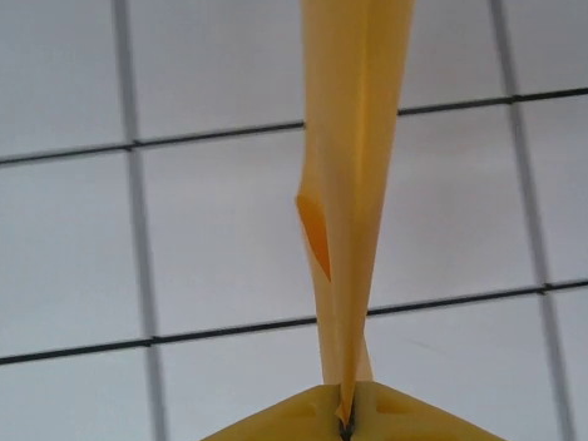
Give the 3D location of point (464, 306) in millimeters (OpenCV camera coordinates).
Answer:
(86, 43, 243)

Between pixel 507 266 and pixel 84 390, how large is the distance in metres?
0.220

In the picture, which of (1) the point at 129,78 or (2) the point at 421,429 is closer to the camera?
(2) the point at 421,429

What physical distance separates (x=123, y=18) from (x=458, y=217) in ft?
0.670

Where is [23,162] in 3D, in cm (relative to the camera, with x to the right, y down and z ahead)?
(-13.9, -3.0, 26.7)

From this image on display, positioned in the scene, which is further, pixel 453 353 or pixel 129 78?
pixel 129 78

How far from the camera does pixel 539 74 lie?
254 mm

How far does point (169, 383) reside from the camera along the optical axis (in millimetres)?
248

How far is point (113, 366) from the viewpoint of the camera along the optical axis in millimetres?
251

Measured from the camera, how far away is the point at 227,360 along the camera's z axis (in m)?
0.248

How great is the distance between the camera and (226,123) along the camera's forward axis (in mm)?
261

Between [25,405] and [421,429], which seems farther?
[25,405]

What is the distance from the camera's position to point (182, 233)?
256 millimetres

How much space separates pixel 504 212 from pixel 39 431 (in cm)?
25.6

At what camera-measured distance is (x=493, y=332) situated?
0.241m

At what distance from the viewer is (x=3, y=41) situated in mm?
273

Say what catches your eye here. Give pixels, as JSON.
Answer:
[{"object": "plane", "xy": [355, 112]}]

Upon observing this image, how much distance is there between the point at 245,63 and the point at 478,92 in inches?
4.86
